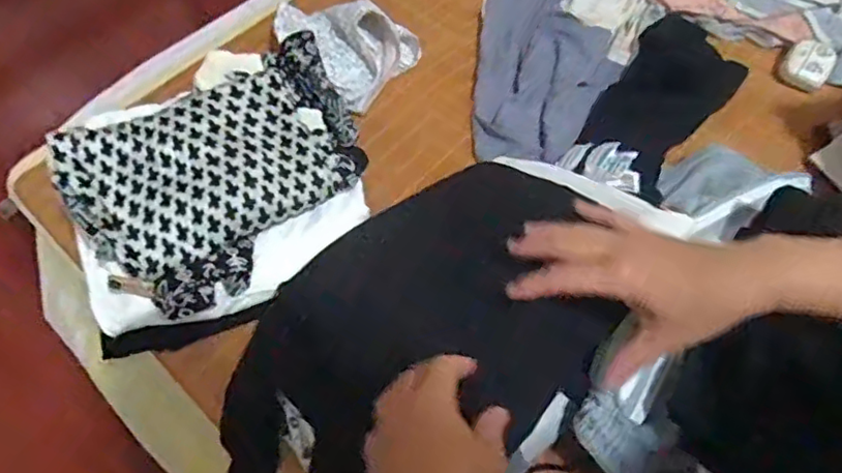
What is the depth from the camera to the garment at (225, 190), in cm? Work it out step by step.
Edge pixels: (84, 241), (356, 127)
Real size across the view: about 26.0 cm
Size in pixels = sqrt((356 - 84)^2 + (241 - 127)^2) = 295 px
Focal length: about 640 px
Distance = focal length * real size / size in pixels = 640 * 26.0 / 295 = 56.4 cm
